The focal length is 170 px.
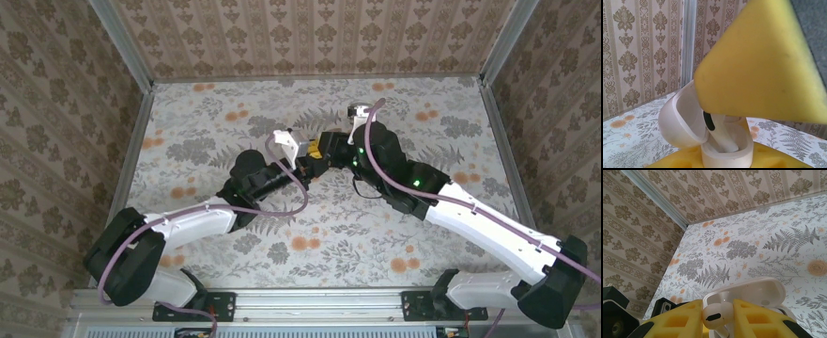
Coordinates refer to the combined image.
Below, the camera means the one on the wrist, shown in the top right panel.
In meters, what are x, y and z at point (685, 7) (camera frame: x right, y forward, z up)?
(-0.127, 0.732, 0.324)

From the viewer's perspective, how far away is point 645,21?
1.961ft

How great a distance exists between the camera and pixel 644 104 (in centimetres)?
67.3

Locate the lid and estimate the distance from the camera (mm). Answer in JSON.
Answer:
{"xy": [681, 119], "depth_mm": 57}

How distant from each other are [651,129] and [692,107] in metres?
0.484

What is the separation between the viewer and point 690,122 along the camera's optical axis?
68mm

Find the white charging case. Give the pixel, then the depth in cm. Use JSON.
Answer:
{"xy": [728, 158], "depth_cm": 5.7}

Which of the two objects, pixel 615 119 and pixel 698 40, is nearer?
pixel 615 119

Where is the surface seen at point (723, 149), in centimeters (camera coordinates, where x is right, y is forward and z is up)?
(0.3, 6.4, -2.5)

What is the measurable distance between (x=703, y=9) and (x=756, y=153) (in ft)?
2.431

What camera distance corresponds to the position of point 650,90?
697mm

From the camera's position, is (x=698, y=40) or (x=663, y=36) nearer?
(x=663, y=36)

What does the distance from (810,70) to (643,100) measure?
71.9 cm

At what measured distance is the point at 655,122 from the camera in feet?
1.776

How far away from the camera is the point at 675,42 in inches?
29.49

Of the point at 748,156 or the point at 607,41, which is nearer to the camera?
the point at 748,156

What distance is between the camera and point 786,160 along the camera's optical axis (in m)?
0.065

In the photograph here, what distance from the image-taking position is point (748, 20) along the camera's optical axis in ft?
0.127

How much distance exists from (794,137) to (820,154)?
86 mm
